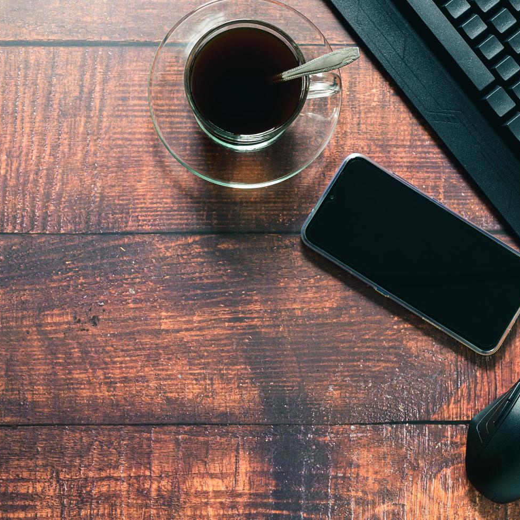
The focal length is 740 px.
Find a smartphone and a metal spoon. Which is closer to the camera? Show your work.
Smartphone: at (420, 254), depth ≈ 52.1 cm
Metal spoon: at (320, 65), depth ≈ 44.5 cm
Compare the depths: 44.5 < 52.1
Closer to the camera: metal spoon
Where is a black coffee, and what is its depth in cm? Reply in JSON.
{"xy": [244, 80], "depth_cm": 48.7}
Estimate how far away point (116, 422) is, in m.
0.523
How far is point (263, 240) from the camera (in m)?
0.528
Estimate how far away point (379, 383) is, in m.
0.525
